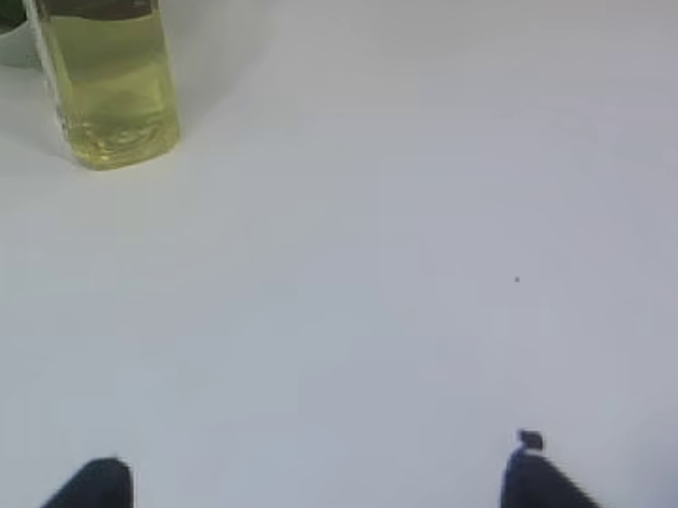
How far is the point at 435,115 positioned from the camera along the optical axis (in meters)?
0.528

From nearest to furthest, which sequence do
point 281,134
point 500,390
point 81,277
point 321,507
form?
point 321,507, point 500,390, point 81,277, point 281,134

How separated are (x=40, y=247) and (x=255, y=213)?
0.109m

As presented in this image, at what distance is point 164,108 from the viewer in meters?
0.487

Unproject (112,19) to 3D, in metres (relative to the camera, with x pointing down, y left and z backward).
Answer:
(-0.109, 0.106, -0.430)

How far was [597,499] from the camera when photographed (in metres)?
0.379

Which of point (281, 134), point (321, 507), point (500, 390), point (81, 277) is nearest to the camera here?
point (321, 507)

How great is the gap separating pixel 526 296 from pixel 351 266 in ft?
0.278

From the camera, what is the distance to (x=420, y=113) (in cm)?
52.9

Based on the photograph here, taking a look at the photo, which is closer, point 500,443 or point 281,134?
point 500,443

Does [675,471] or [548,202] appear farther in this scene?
[548,202]

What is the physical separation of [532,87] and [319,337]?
0.709 feet

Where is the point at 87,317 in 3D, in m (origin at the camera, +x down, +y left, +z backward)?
(0.030, 0.119, -0.433)

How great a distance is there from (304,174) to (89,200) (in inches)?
4.49

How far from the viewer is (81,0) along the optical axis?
418 millimetres

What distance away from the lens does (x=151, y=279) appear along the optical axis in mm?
448

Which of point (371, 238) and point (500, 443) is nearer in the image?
point (500, 443)

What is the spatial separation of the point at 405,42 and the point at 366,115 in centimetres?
7.2

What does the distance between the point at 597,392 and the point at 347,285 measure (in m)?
0.124

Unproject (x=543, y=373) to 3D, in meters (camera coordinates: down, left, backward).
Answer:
(0.053, -0.091, -0.417)

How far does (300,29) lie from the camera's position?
0.580 m

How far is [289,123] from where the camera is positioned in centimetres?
52.3

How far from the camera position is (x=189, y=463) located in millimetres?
384
